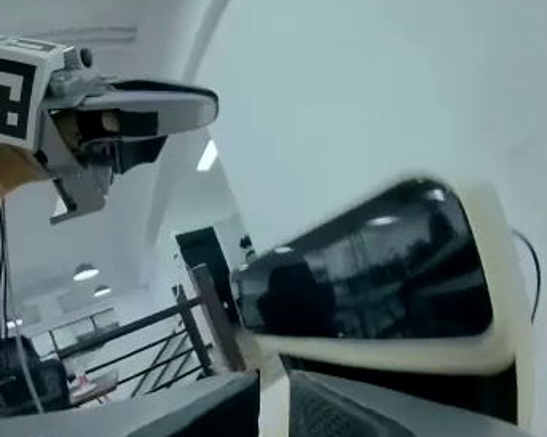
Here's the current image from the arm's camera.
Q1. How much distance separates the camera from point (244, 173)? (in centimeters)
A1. Estimated at 108.2 cm.

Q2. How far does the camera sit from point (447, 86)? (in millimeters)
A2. It's about 424 mm away.

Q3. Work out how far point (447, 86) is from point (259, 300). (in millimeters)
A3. Approximately 563 mm.

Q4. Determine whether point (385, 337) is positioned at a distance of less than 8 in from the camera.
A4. yes

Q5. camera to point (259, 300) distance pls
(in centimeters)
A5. Its depth is about 22.9 cm.

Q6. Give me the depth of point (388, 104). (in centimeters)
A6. I'd estimate 54.1 cm.

